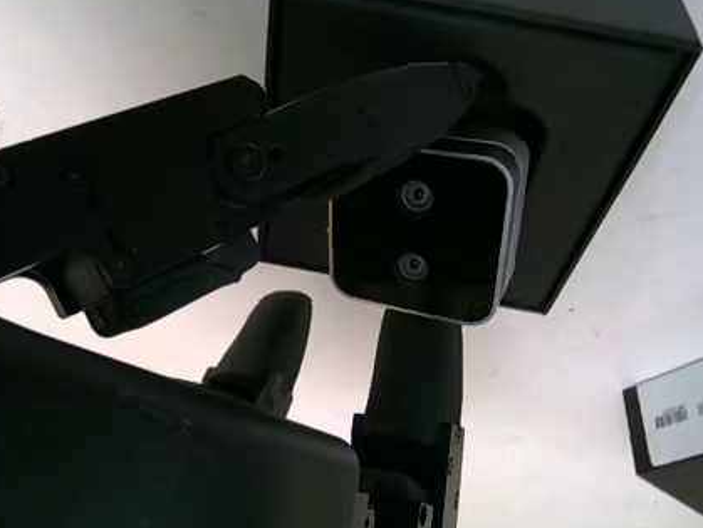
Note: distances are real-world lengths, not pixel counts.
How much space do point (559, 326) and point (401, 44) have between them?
0.156 m

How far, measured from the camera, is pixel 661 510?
14.19 inches

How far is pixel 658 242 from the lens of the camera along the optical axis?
222 millimetres

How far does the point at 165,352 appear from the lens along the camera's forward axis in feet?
1.004

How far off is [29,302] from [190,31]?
171mm

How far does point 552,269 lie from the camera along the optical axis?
0.182m

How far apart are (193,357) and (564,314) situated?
16.5 centimetres

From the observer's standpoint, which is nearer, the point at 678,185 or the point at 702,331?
the point at 678,185

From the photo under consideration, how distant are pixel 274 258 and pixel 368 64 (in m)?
0.069

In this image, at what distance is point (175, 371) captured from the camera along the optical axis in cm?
31.5

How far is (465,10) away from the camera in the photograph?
0.437 feet

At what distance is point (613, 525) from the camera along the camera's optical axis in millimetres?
384

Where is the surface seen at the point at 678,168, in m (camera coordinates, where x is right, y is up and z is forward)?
(0.096, 0.028, 0.200)

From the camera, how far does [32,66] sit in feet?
0.666

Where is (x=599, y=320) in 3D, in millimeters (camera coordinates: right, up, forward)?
(94, -22, 255)

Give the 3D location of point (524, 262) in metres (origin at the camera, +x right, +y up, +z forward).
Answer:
(0.047, 0.000, 0.182)

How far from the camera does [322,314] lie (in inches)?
10.81

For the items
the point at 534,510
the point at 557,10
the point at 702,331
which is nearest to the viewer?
the point at 557,10

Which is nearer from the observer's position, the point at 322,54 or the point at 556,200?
the point at 322,54

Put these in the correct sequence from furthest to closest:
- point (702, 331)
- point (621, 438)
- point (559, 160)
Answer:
point (621, 438), point (702, 331), point (559, 160)

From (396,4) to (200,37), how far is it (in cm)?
7.7

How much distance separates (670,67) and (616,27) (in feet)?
0.046

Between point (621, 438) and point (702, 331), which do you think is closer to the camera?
point (702, 331)
